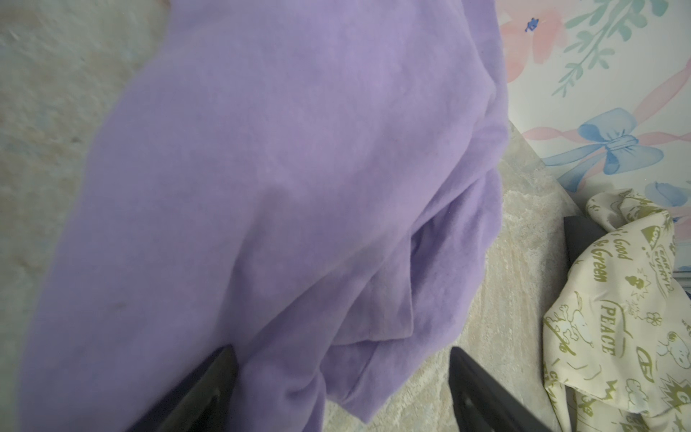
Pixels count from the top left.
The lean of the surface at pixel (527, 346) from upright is 90°.
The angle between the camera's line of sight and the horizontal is 54°.
